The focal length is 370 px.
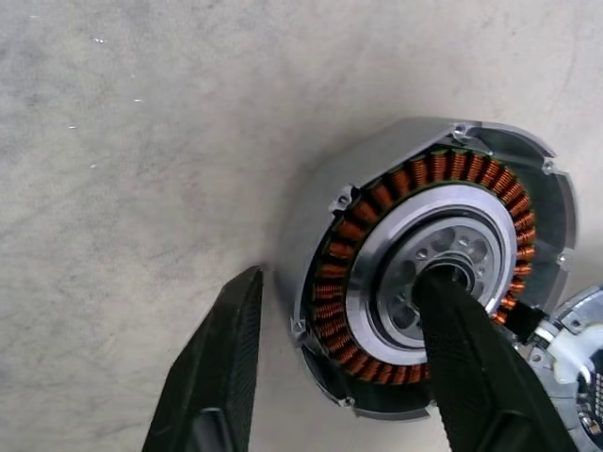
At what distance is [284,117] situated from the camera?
0.337 feet

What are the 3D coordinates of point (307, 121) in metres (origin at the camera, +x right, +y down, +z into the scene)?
(0.003, -0.029, 0.105)

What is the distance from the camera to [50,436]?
10.7 centimetres

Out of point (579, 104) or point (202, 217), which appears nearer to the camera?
point (202, 217)

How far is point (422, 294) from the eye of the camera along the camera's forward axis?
0.289 feet

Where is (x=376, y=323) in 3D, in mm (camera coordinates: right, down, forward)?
(22, 27, 104)

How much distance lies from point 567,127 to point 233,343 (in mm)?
146

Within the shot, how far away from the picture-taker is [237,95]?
97 millimetres

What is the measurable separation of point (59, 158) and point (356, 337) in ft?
0.29

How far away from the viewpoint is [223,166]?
0.331ft

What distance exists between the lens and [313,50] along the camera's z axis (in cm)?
10.1

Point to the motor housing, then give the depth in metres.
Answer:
[434,264], 0.092 metres

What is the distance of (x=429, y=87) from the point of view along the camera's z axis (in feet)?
0.38

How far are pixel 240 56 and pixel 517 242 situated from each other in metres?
0.10

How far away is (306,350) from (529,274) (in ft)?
0.27

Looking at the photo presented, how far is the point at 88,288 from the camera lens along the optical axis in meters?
0.10

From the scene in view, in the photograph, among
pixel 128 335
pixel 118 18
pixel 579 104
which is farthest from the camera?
pixel 579 104

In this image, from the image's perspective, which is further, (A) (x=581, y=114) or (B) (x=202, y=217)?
(A) (x=581, y=114)
